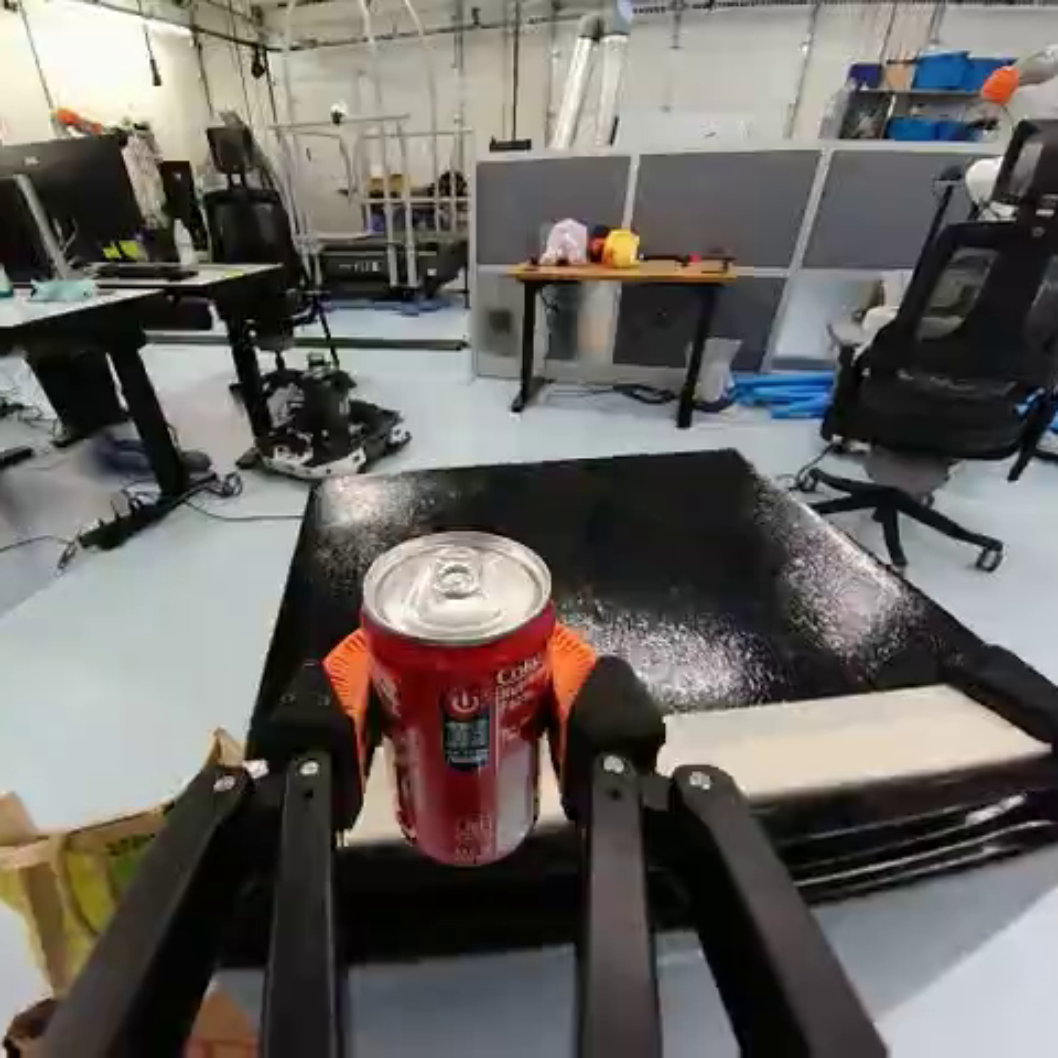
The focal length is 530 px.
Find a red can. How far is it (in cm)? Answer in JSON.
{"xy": [459, 611], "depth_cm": 15.4}
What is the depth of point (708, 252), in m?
2.688
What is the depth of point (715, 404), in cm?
282.5
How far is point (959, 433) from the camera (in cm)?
151.2
